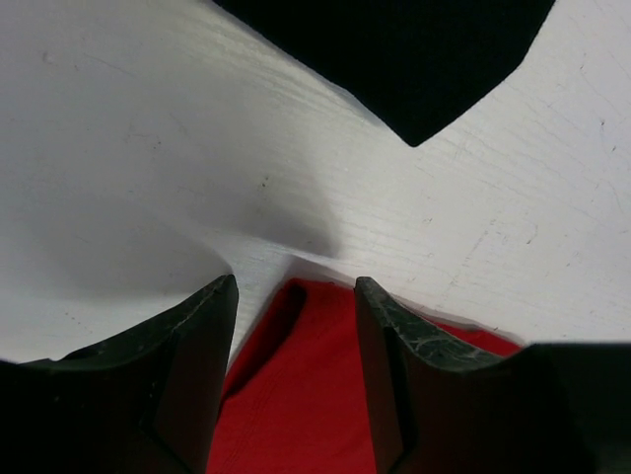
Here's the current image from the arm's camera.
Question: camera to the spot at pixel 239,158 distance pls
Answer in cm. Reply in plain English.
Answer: Approximately 12.5 centimetres.

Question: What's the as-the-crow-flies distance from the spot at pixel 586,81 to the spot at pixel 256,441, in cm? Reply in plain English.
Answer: About 22.9 centimetres, straight-line.

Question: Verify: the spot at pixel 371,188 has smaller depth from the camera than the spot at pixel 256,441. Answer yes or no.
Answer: yes

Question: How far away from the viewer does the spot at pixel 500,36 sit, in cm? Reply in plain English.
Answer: Close to 9.6 centimetres.

